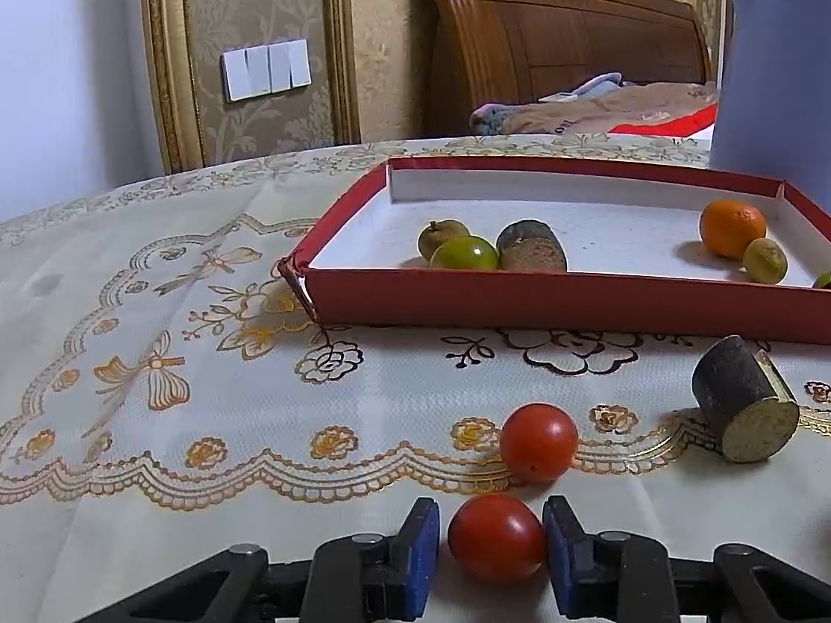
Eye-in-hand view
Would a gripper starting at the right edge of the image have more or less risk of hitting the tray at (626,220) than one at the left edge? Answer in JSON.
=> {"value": "more"}
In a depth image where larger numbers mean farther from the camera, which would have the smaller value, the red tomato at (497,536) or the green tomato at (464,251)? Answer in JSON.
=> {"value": "the red tomato"}
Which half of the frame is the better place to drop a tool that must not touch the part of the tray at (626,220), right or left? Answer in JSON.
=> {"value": "left"}
